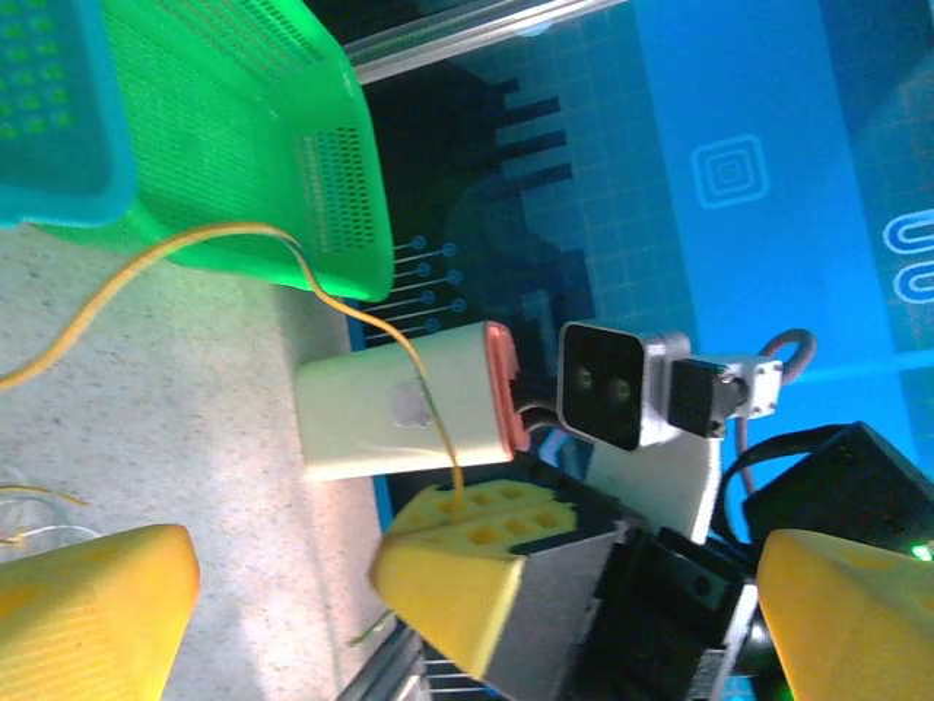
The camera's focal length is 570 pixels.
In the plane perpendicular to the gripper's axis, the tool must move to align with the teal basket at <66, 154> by 0.184 m left and 0.037 m up.
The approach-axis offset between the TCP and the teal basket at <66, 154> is 0.192 m.
